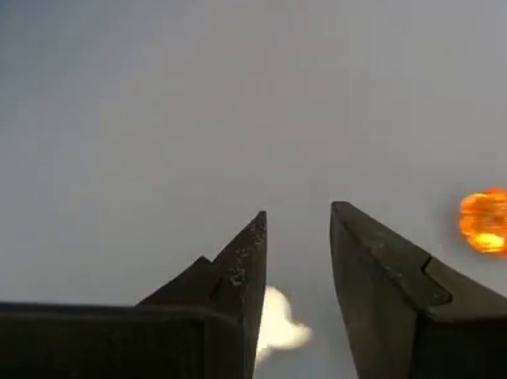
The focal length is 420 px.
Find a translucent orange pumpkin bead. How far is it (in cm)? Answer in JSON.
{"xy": [498, 217], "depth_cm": 14.4}
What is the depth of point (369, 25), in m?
0.180
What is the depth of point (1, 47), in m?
0.157
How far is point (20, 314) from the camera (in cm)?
3.6
